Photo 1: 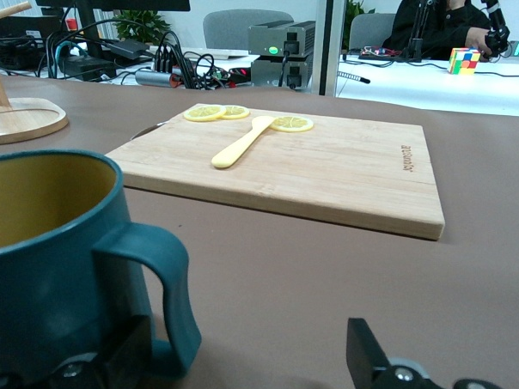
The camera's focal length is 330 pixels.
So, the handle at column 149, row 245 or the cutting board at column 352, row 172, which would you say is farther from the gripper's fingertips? The cutting board.
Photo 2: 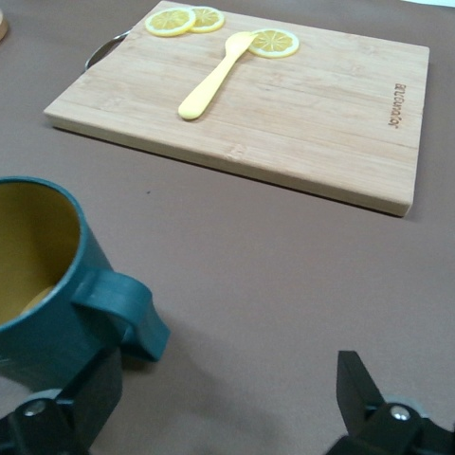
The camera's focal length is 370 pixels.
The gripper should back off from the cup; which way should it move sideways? Right.
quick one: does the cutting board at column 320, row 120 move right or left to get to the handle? Left.
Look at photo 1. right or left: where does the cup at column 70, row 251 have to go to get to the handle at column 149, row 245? Right.
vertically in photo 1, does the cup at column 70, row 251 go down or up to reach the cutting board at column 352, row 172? Up.
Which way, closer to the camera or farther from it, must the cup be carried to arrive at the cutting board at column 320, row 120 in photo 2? Farther.
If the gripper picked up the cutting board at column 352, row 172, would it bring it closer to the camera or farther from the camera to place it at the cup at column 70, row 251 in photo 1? Closer.
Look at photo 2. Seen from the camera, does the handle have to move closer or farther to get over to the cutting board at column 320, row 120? Farther.
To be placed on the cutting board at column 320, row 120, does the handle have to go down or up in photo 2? Up.
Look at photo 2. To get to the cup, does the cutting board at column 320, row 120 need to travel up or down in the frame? Down.
